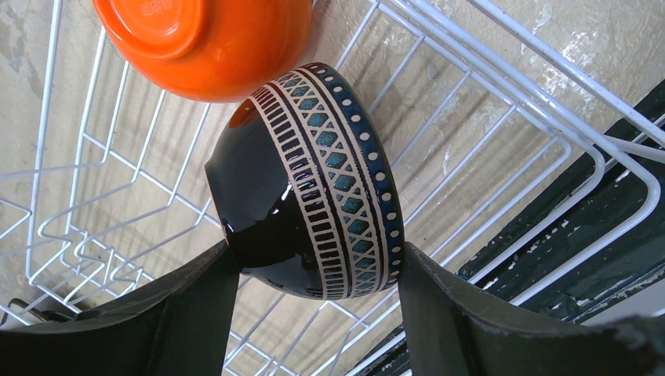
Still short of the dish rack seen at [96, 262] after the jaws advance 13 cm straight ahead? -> No
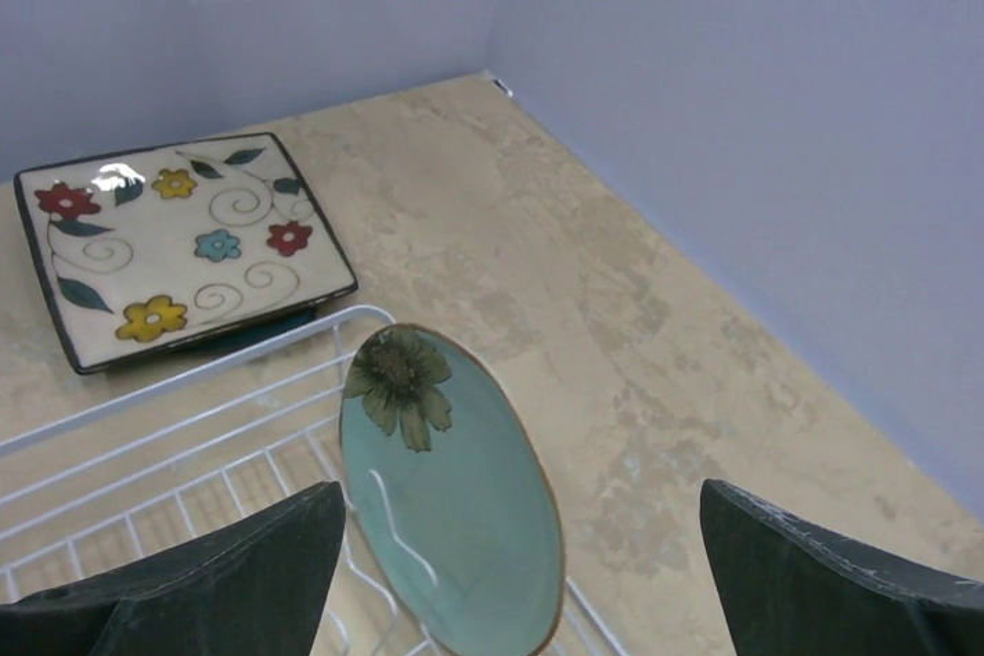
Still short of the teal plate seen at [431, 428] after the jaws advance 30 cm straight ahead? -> No
